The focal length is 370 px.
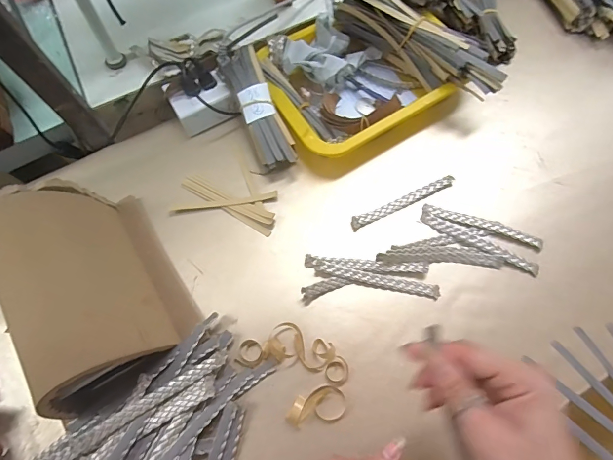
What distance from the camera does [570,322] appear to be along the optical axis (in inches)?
14.72

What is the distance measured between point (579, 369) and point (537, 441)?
8.40 inches

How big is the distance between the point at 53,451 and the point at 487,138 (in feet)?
1.92

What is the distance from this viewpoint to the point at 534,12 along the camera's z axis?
52.9 centimetres

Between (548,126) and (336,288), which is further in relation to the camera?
(548,126)

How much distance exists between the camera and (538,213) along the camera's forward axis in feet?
1.40

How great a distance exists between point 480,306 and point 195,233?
1.079 feet

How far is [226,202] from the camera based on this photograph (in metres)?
0.45

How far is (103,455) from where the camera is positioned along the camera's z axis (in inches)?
12.85

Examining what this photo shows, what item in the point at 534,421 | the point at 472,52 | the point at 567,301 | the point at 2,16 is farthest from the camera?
the point at 472,52

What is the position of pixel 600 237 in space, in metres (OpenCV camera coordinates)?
(0.329, 0.008, 0.409)

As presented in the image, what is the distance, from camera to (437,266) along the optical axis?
1.334 feet

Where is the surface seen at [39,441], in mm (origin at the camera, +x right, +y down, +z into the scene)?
(-265, 210, 363)

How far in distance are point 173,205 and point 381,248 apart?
25.4cm

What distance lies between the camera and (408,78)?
19.54 inches

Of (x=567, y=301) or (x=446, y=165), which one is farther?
(x=446, y=165)

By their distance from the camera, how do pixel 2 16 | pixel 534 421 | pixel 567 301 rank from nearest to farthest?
pixel 534 421
pixel 2 16
pixel 567 301

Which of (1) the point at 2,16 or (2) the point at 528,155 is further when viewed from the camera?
(2) the point at 528,155

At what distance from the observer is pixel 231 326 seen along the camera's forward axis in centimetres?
39.6

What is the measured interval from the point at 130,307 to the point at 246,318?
4.60 inches

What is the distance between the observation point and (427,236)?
1.379ft

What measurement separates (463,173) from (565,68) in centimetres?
22.5

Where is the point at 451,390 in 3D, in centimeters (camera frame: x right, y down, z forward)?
(9.2, 10.2, 23.2)
